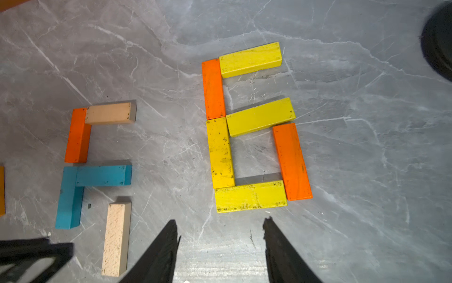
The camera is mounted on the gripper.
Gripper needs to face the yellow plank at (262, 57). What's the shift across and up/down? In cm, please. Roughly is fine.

Right: 6 centimetres / up: 8 centimetres

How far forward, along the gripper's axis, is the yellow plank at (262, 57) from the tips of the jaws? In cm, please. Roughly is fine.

20 centimetres

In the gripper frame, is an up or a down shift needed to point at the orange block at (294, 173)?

Down

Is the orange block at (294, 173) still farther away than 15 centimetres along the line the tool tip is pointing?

No

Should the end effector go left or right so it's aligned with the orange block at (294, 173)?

Right

